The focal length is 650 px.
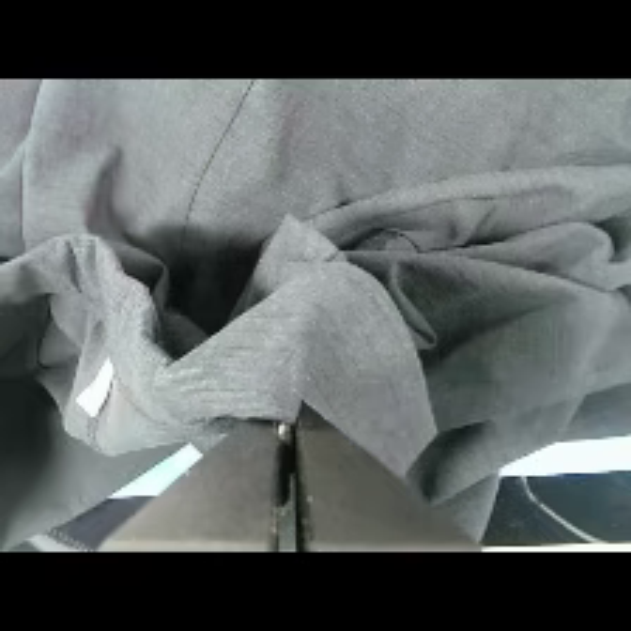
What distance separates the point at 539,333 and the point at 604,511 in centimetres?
12.4

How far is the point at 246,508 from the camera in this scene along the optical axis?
0.357ft

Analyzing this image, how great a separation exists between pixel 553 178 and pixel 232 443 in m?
0.190

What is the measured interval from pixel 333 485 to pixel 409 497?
0.014 m

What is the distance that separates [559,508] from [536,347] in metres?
0.113

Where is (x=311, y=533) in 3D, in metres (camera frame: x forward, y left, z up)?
(0.103, -0.006, -0.029)

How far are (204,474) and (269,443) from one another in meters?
0.021

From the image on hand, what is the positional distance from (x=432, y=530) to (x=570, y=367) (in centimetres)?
19.4

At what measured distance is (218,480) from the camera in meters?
0.119

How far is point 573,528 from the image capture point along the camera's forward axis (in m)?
0.334

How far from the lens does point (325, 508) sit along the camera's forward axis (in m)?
0.108

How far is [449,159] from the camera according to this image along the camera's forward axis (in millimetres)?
260

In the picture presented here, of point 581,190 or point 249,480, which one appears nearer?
point 249,480

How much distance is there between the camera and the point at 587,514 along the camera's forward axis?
332mm

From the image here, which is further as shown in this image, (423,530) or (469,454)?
(469,454)

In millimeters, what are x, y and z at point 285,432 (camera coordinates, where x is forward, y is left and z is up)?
(145, -3, -19)

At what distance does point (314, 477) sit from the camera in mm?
121

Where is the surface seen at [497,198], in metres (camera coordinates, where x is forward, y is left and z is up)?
(0.260, -0.090, 0.061)

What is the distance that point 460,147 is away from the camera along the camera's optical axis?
259mm

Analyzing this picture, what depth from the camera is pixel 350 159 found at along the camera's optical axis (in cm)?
26.3

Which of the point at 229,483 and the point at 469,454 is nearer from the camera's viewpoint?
the point at 229,483
